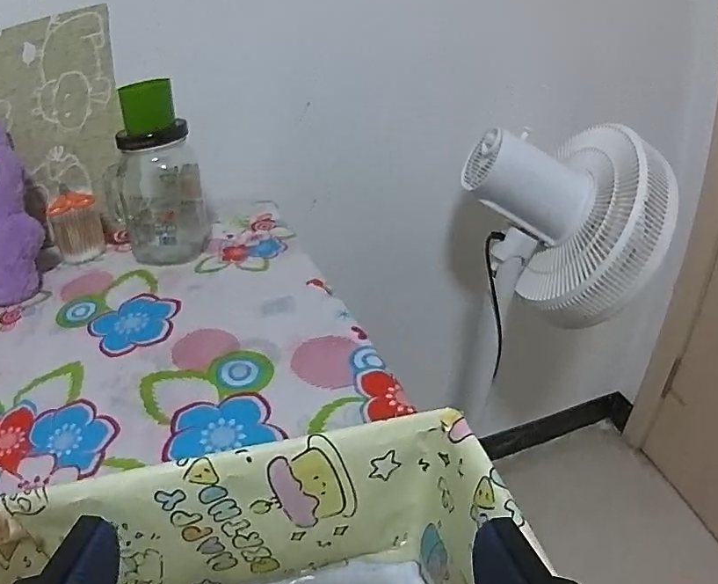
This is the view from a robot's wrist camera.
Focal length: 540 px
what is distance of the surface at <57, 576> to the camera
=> Roughly 74 mm.
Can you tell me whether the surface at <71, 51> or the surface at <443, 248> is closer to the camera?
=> The surface at <71, 51>.
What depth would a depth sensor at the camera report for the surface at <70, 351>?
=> Roughly 412 mm.
